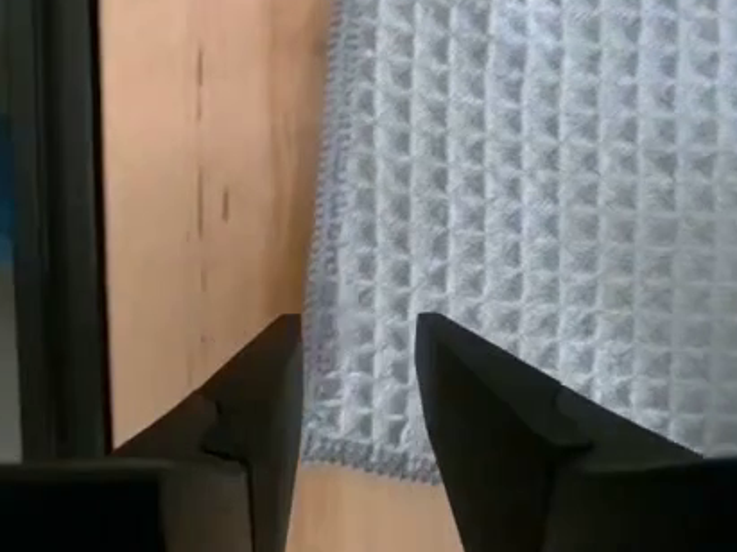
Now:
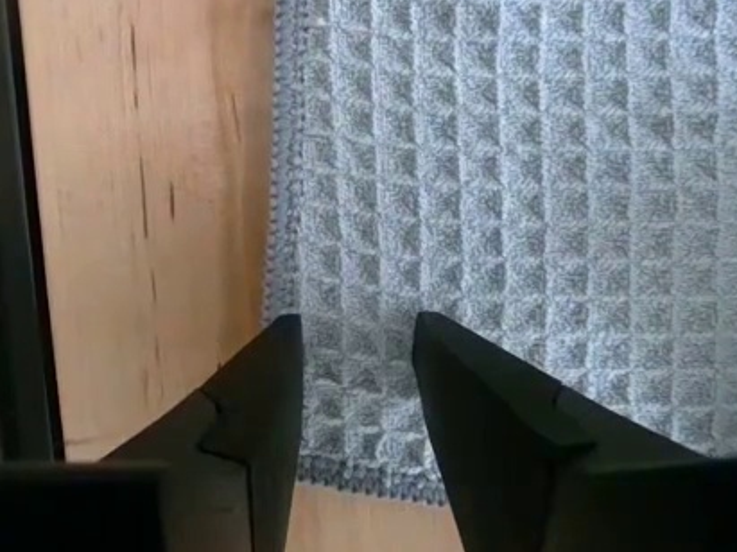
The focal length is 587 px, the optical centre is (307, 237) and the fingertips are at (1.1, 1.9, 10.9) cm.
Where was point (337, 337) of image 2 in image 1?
[370, 334]
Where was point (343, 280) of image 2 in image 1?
[377, 282]
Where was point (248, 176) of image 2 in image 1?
[296, 187]
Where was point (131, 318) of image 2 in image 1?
[182, 311]
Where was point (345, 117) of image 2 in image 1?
[385, 138]
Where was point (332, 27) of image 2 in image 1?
[378, 58]
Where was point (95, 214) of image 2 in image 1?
[155, 214]
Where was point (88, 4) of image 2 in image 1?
[162, 25]
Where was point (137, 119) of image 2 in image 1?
[199, 130]
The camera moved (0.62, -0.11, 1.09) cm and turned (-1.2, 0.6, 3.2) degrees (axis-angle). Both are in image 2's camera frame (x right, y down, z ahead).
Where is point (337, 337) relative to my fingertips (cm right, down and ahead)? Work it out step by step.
In image 1: (370, 334)
Lens distortion: small
Without the rotation = (370, 334) rotated by (1.2, -0.6, -3.2) degrees = (369, 318)
Shift in x = 369 − 337 = 32 px
Pixels from centre = 369 − 307 = 62 px
Depth = (focal length × move right − pixels from centre × move ahead) / shift = (587 × 0.62 − 62 × 1.09) / 32 = (363.94 − 67.58) / 32 = 296.36 / 32 = 9.3 cm
Right of the camera = (x − centre x) × depth / focal length = (337 − 307) × 9.3 / 587 = 0.5 cm
Down from the camera = (y − centre y) × depth / focal length = (337 − 237) × 9.3 / 587 = 1.6 cm
Offset = (right, down, depth) − fingertips = (0.5, 1.6, 9.3) − (1.1, 1.9, 10.9) = (-0.6, -0.3, -1.6) cm
Between the fingers? yes
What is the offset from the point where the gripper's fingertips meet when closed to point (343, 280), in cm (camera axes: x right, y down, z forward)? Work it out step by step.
In image 1: (377, 282)
Lens distortion: small
Without the rotation = (377, 282) rotated by (1.2, -0.6, -3.2) degrees = (373, 266)
Shift in x = 373 − 343 = 30 px
Pixels from centre = 373 − 307 = 66 px
Depth = (focal length × move right − pixels from centre × move ahead) / shift = (587 × 0.62 − 66 × 1.09) / 30 = (363.94 − 71.94) / 30 = 292 / 30 = 9.7 cm
Right of the camera = (x − centre x) × depth / focal length = (343 − 307) × 9.7 / 587 = 0.6 cm
Down from the camera = (y − centre y) × depth / focal length = (280 − 237) × 9.7 / 587 = 0.7 cm
Offset = (right, down, depth) − fingertips = (0.6, 0.7, 9.7) − (1.1, 1.9, 10.9) = (-0.5, -1.2, -1.2) cm
Between the fingers? maybe
